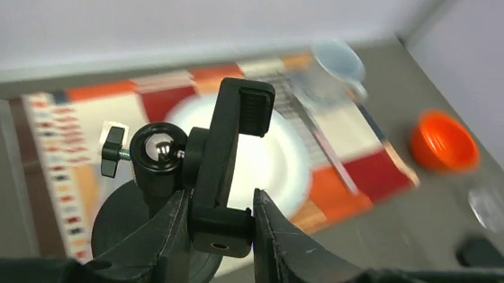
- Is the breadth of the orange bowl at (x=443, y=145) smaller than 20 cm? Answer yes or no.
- Yes
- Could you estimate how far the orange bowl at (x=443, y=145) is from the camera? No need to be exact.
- 0.63 m
